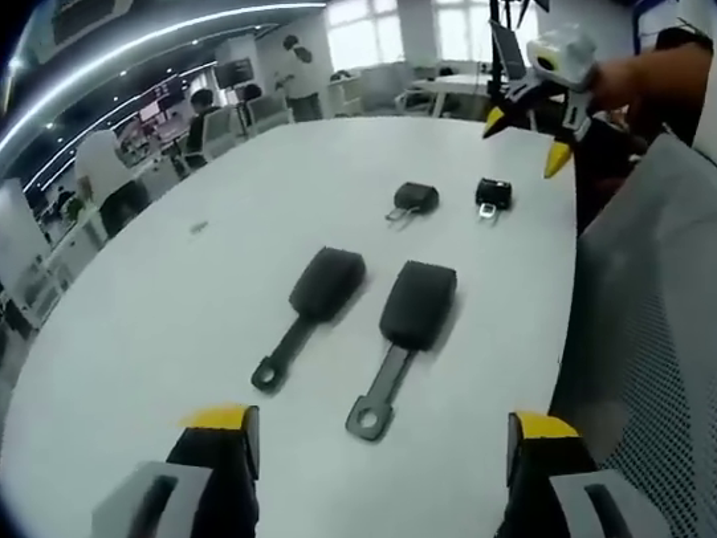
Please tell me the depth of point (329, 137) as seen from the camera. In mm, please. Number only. 692
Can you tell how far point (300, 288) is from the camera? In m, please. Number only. 0.258
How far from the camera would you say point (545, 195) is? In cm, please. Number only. 34.4
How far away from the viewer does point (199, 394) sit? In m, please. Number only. 0.215
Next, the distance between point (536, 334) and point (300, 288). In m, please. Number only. 0.217
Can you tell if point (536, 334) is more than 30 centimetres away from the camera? nope
